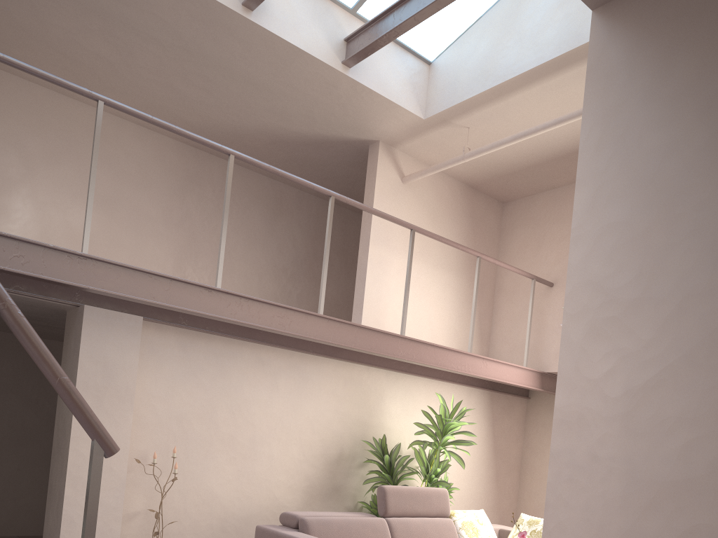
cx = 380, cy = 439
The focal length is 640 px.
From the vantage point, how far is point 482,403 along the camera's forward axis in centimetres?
728

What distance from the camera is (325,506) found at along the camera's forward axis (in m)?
5.94

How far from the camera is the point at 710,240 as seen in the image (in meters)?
1.14

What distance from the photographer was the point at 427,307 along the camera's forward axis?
678cm

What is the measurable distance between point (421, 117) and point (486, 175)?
1.29 metres

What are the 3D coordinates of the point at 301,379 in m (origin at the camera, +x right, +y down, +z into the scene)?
(-0.70, -0.53, 5.69)

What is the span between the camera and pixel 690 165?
1176mm

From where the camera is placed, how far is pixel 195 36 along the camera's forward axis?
4882 mm

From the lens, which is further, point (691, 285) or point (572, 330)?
point (572, 330)

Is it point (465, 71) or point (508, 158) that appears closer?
point (465, 71)

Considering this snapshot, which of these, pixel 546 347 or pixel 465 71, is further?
pixel 546 347

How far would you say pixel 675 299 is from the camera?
1176 millimetres

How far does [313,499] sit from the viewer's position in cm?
584

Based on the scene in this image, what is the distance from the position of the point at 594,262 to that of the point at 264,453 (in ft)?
14.6

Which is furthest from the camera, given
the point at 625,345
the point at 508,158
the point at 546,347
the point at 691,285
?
the point at 546,347

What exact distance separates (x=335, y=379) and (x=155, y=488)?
77.5 inches

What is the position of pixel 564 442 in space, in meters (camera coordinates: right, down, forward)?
(0.38, 0.01, 1.33)

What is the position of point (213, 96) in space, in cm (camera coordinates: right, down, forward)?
(-150, -309, 573)

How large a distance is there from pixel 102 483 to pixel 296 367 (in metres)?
1.95

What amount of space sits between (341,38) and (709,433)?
5240mm

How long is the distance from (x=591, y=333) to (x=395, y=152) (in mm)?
5736

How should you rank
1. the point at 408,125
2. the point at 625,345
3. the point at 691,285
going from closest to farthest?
the point at 691,285 < the point at 625,345 < the point at 408,125

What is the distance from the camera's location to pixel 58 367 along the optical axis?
1766 mm
